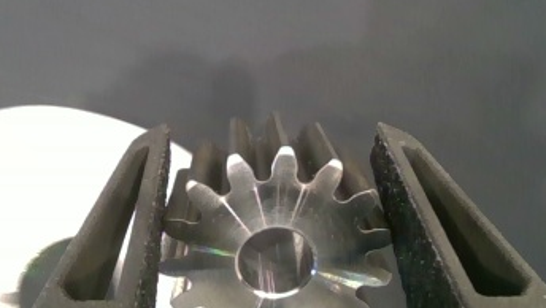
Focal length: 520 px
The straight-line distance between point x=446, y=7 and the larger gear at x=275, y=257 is 5.5 inches.
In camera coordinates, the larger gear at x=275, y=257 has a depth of 4.3 inches.
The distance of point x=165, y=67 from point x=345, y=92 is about 2.7 inches.
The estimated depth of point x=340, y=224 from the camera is 4.3 inches.
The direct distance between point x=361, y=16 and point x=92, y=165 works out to 4.6 inches.
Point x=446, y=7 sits 8.1 inches from the camera.
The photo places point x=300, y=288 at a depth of 4.3 inches.
